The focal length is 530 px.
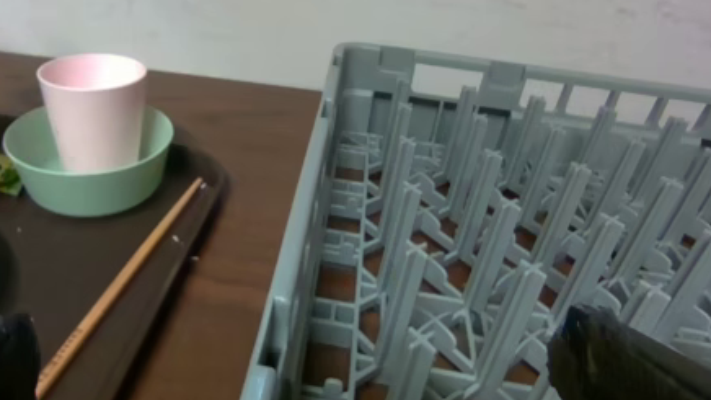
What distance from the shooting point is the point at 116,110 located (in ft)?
1.12

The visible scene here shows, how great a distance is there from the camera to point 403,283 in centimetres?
26.9

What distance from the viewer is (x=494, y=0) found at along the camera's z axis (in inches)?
21.70

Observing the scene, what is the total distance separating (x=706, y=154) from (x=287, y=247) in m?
0.32

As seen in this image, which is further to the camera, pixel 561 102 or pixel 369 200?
pixel 561 102

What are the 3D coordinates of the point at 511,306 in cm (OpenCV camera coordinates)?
(7.0, 4.8, 25.7)

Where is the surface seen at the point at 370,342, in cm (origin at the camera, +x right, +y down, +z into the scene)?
(0.7, 7.8, 30.2)

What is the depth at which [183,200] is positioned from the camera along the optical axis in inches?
14.86

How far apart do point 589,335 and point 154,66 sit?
0.60 m

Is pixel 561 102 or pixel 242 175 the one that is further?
pixel 561 102

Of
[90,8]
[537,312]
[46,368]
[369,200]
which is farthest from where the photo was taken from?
[90,8]

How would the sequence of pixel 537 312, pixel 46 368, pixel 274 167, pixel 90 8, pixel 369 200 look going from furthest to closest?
pixel 90 8 > pixel 274 167 > pixel 369 200 > pixel 537 312 > pixel 46 368

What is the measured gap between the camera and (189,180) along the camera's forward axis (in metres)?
0.40

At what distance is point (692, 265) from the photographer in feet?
1.02

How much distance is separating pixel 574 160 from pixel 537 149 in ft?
0.11

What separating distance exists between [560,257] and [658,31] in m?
0.32

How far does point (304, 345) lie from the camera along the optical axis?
0.878ft

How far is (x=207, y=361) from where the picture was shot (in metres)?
0.28

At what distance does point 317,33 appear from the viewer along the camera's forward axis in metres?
0.57

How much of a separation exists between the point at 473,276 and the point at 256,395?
0.644 feet

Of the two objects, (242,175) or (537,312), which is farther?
(242,175)

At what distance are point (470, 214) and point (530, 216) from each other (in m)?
0.09

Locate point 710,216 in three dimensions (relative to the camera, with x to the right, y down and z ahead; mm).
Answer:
(281, 12, 462)
